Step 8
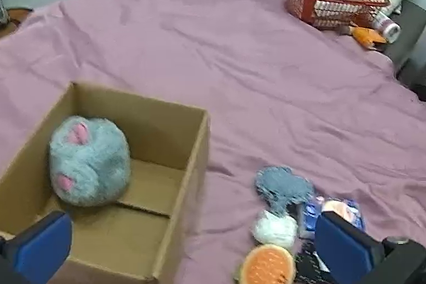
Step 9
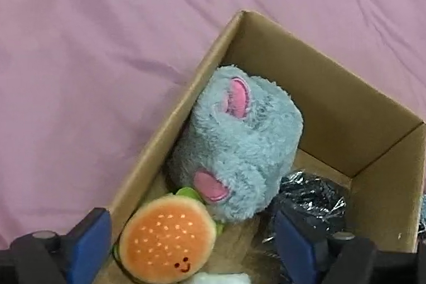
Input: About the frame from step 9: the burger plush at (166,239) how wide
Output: I'd estimate 6.0cm.
